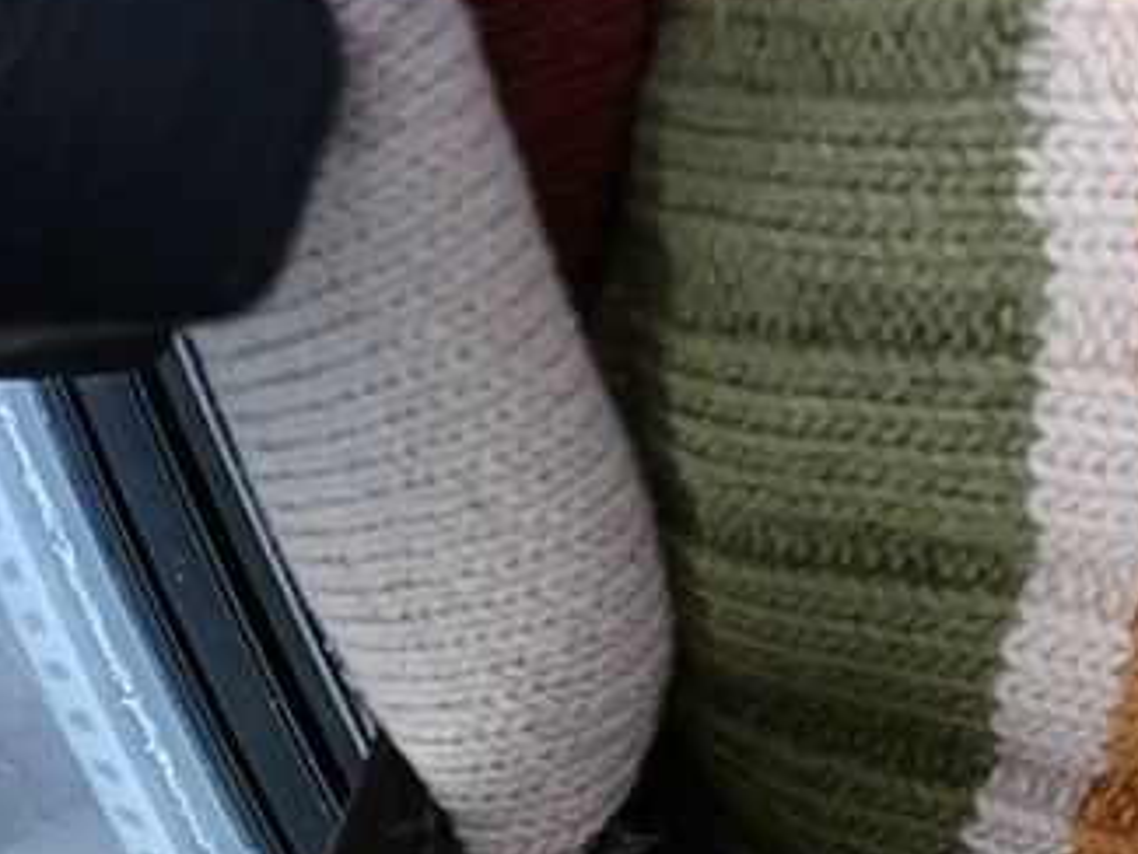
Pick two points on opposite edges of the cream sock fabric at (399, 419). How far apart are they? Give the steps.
True span ≈ 2.0 cm
Endpoints: (251, 475), (589, 350)
Span in the image = √((589 − 251)² + (475 − 350)²) = 360 px
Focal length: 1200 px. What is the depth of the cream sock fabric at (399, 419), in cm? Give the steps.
Depth = focal length × true span ÷ span in the image = 1200 × 2.0 ÷ 360 = 6.7 cm
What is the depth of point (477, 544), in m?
0.063
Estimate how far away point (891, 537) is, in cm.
6.1
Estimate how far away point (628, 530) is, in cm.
6.8
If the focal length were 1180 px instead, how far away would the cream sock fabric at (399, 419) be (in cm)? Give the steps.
Depth = focal length × true span ÷ span in the image = 1180 × 2.0 ÷ 360 = 6.6 cm
